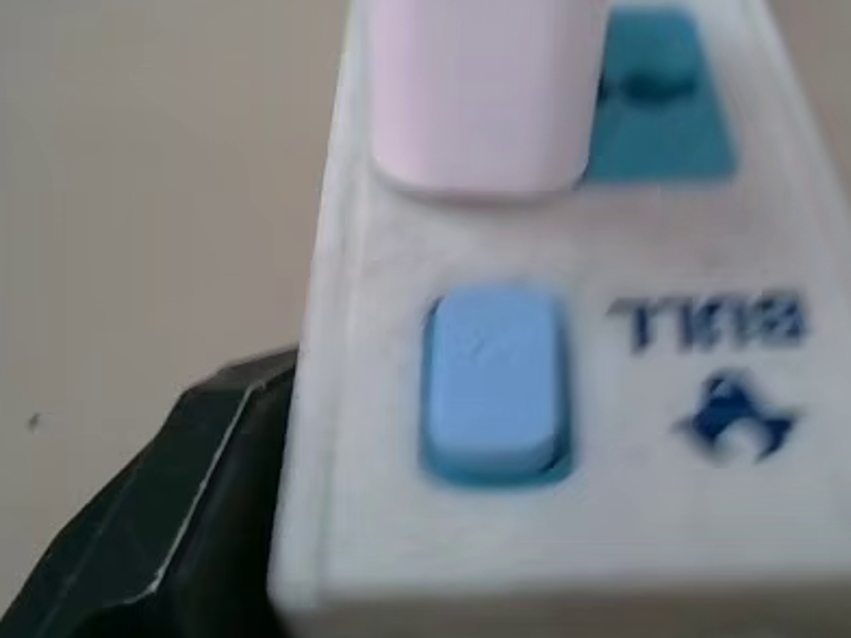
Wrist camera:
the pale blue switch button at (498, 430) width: 12 mm
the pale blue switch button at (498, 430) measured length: 18 mm
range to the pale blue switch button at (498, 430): 69 mm
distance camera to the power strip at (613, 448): 71 mm
